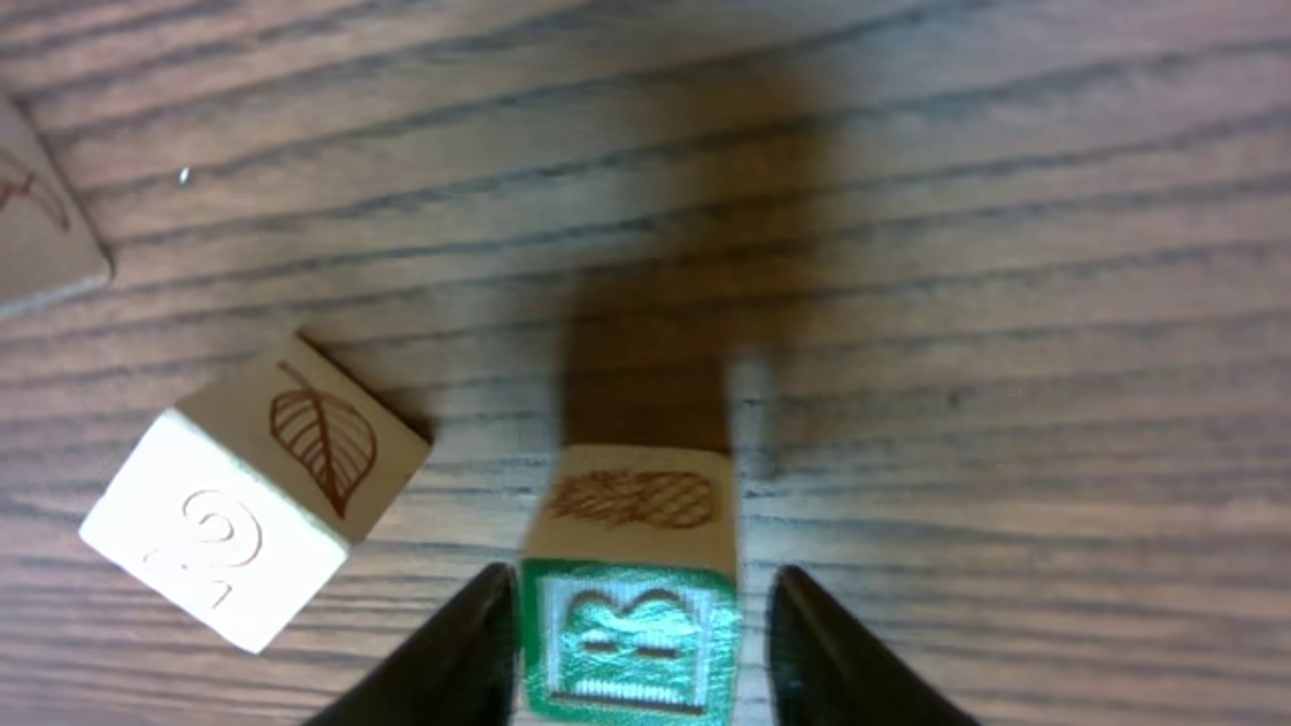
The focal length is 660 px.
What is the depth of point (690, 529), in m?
0.088
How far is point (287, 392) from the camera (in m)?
0.098
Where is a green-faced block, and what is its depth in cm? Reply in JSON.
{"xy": [630, 606], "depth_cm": 8.3}
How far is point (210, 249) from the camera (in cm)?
10.5
